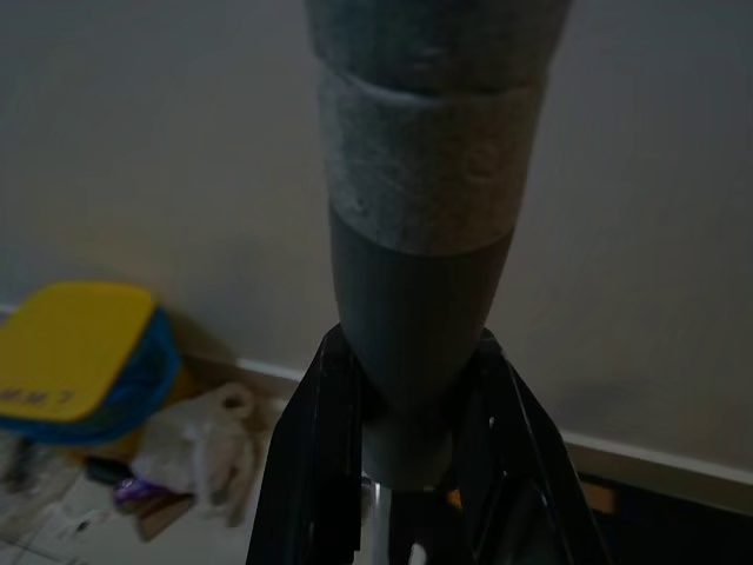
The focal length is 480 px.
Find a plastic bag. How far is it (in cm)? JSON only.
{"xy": [194, 444], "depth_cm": 76.4}
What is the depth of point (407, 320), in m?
0.065
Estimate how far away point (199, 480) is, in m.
0.757
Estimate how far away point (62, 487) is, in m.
0.838
